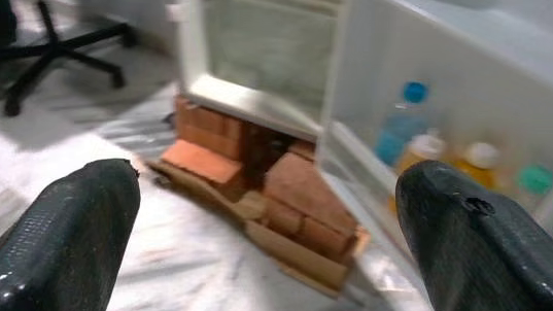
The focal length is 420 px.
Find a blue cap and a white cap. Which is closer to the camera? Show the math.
Blue cap: at (416, 91), depth: about 55.9 cm
White cap: at (482, 154), depth: about 49.6 cm
Compare the depths: 49.6 < 55.9
Answer: white cap
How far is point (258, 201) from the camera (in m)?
1.105
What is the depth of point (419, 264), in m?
0.091
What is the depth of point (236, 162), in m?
1.124
